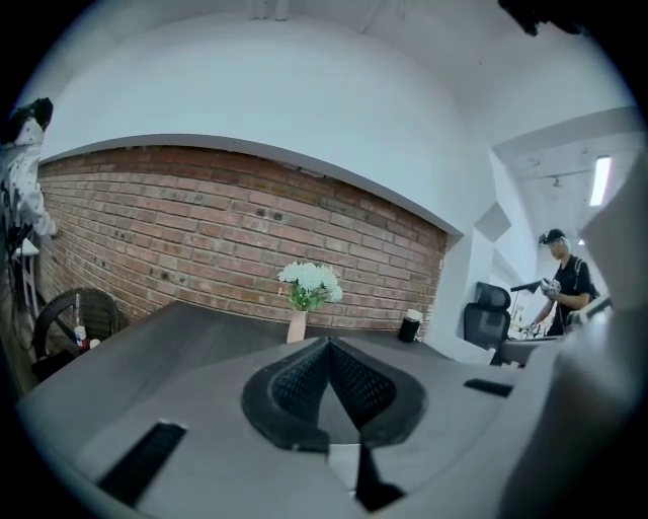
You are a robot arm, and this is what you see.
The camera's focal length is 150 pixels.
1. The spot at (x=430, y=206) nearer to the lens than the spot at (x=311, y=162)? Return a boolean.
False
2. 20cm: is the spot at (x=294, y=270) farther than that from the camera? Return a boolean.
True
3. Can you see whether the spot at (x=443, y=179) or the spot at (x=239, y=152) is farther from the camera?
The spot at (x=443, y=179).
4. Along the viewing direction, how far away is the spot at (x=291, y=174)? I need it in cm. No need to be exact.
61cm.
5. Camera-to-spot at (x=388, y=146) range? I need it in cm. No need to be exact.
58cm.
